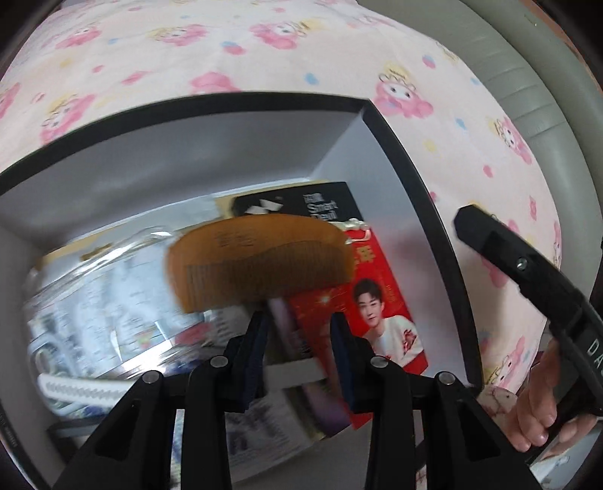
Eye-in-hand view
Input: Could you tell me whether the wooden comb at (256, 257) would fit into a gap 0.076 m wide?
Output: Yep
Input: Taking depth into account, what's the distance between the wooden comb at (256, 257) and the pink cartoon-print quilt at (432, 101)?
Output: 0.300 m
Input: Distance of the pink cartoon-print quilt at (432, 101) from the lens?
Output: 0.216 m
